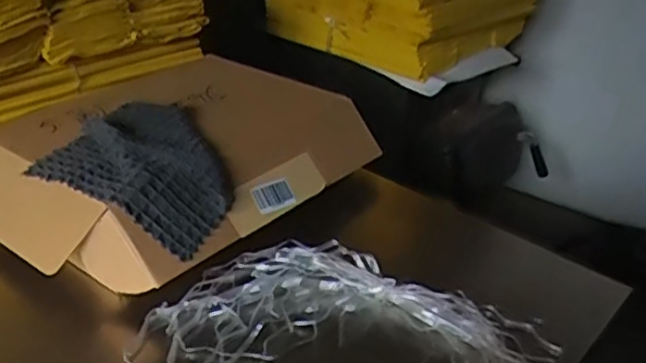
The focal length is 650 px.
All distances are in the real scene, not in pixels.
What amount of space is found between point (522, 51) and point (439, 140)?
24.9cm

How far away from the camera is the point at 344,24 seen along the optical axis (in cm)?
113.3

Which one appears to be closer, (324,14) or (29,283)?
(29,283)

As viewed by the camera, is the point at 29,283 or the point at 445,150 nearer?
the point at 29,283

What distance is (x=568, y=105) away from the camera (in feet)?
4.932

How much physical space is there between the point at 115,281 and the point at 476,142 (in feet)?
3.063

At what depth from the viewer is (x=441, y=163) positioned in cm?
119.1

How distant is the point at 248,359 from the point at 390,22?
63.6 cm

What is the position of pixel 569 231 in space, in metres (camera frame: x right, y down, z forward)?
(0.507, 0.102, 1.336)

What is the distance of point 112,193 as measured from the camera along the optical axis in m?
0.598

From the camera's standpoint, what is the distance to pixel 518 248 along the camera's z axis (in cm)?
74.6

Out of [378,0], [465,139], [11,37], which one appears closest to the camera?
[11,37]

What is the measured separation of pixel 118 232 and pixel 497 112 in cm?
89.8

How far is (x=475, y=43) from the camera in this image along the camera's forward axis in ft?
4.077

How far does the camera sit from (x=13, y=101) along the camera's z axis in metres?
0.782

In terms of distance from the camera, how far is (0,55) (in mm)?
755

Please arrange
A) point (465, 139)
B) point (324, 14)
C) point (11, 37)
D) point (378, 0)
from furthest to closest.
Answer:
point (465, 139), point (324, 14), point (378, 0), point (11, 37)

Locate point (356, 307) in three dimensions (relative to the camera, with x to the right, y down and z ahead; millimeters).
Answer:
(32, 120, 620)

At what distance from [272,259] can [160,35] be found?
406 millimetres

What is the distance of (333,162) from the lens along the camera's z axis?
2.795 ft

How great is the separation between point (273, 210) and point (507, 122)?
754 mm

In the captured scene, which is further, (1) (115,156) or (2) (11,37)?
(2) (11,37)

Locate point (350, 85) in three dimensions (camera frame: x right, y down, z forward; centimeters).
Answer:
(4.7, -16.4, 111.4)
